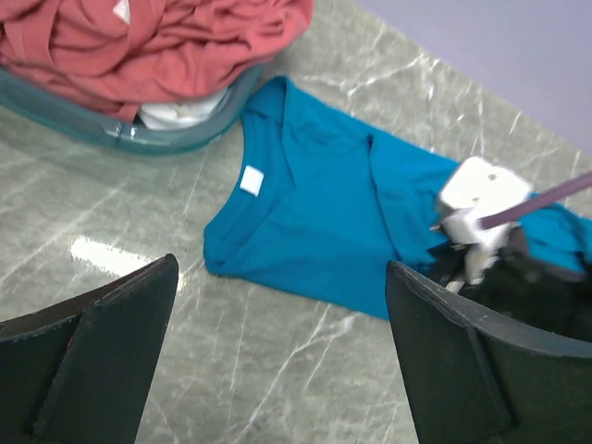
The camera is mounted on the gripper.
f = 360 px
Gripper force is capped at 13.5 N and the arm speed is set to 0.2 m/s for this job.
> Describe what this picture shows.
A gripper with two dark jaws is held above a blue garment lying on a grey marbled surface, with a container of reddish-pink fabric beside it and a blurry black and white device on the right.
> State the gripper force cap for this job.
The gripper force is capped at 13.5 N.
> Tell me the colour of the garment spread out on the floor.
The garment on the floor is teal blue.
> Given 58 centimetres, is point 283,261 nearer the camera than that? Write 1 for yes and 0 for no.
1
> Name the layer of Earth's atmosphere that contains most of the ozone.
The stratosphere
